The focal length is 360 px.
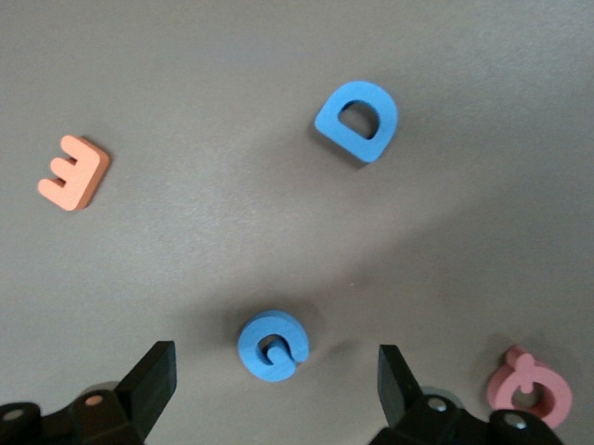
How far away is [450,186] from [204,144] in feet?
0.368

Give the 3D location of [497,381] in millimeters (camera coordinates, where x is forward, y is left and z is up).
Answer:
(164, -91, -71)

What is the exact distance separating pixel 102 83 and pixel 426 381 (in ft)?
0.677

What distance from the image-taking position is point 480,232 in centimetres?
16.0

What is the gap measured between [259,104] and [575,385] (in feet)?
0.640

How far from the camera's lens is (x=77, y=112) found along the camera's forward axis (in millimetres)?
167

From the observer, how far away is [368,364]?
172 mm

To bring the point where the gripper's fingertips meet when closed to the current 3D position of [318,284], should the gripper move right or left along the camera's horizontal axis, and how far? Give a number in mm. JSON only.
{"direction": "right", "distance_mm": 19}

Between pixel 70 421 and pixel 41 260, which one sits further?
pixel 41 260

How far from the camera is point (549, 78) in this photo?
0.493 feet

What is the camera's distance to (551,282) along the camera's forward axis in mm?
161

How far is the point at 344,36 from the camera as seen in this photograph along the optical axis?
6.07 inches

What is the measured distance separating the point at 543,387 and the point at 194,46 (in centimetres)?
22.2

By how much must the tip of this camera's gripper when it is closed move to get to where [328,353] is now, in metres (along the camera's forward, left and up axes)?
(0.009, -0.024, 0.001)

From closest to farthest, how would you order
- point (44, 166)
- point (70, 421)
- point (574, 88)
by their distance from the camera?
point (70, 421), point (574, 88), point (44, 166)

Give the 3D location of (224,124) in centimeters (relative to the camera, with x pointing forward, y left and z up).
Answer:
(16.3, 3.4, 4.6)

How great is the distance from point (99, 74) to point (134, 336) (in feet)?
0.413

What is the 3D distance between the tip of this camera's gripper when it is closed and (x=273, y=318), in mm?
20

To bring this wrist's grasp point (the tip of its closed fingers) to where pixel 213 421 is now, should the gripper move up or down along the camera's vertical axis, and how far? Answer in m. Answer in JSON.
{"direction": "down", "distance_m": 0.037}

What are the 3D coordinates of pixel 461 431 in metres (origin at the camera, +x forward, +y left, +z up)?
(0.100, -0.045, -0.058)

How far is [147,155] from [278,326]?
10.0 centimetres

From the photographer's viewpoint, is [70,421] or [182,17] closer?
[70,421]

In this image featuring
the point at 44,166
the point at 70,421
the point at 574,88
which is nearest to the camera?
the point at 70,421

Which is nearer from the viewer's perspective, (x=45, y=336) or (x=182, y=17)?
(x=182, y=17)

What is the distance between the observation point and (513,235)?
0.159 metres

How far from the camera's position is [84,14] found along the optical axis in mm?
161

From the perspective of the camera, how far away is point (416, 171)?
15.9cm
